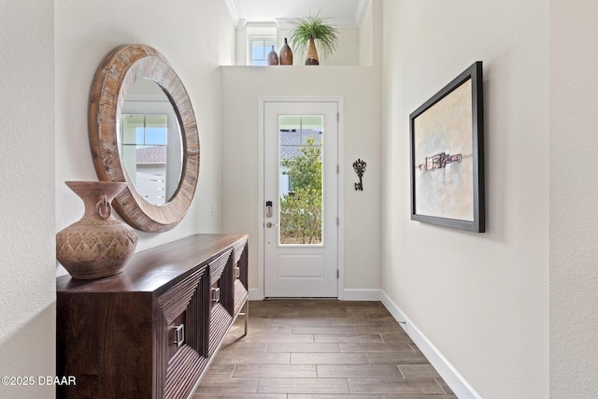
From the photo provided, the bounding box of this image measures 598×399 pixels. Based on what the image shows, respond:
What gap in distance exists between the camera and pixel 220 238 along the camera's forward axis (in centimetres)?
230

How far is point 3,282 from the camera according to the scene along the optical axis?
74 centimetres

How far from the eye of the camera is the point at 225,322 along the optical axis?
180 cm

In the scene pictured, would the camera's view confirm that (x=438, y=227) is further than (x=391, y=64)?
No

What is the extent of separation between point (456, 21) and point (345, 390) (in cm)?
224

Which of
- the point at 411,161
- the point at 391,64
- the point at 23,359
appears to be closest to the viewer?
the point at 23,359

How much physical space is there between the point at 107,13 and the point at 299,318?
8.63 feet

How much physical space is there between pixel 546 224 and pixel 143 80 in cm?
200

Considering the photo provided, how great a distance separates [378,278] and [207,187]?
6.78 feet

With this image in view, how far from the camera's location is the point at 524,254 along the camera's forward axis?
125cm

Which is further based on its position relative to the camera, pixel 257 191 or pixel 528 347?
pixel 257 191

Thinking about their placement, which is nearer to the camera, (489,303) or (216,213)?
(489,303)

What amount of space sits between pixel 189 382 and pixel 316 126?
278 centimetres

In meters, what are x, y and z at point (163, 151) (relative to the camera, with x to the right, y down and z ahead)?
(-0.85, -0.30, 1.94)

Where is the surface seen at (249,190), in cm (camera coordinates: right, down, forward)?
(-56, -10, 346)

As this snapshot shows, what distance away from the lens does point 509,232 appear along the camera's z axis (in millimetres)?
1334

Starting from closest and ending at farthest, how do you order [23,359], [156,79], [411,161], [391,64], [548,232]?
[23,359]
[548,232]
[156,79]
[411,161]
[391,64]

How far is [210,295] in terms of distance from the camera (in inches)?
60.6

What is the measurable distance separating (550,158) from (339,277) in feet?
8.77

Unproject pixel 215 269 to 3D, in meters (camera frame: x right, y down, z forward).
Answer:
(-0.44, 0.37, 1.65)

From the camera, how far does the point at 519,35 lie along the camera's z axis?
1278mm

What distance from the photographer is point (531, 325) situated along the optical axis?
1210mm

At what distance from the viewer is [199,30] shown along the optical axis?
271 cm
